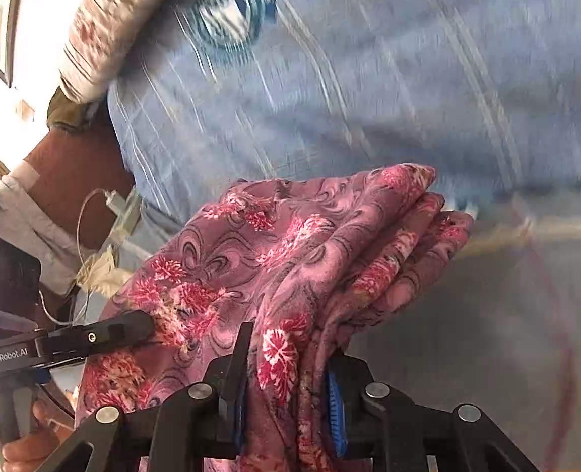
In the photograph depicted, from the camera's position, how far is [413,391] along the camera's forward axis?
183mm

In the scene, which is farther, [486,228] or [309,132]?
[309,132]

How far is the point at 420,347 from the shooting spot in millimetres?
204

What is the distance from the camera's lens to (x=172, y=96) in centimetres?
43.2

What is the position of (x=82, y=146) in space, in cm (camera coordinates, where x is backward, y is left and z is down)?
(-69.3, 56.9, -25.3)

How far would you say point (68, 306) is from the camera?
2.077ft

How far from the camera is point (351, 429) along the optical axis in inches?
2.59

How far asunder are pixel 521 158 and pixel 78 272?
86.0cm

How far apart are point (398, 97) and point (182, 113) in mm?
328

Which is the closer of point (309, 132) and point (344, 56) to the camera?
point (344, 56)

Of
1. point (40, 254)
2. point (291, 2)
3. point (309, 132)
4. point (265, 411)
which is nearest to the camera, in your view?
point (265, 411)

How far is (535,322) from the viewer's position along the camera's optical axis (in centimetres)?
15.5

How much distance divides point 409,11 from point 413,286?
24.6cm

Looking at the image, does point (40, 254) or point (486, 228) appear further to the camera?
point (40, 254)

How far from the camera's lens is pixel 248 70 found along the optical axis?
1.112 ft

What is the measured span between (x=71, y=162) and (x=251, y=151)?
0.607 m

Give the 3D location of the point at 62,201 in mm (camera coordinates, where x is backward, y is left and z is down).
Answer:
(-652, 593, -97)

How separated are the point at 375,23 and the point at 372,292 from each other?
0.259 metres

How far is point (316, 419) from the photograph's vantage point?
8.1 centimetres

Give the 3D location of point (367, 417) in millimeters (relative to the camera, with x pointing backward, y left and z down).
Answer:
(-69, -20, 47)

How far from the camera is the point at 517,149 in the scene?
0.220 meters

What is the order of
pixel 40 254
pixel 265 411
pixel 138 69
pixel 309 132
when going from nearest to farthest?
pixel 265 411, pixel 309 132, pixel 138 69, pixel 40 254

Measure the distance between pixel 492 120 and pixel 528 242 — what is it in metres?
0.111
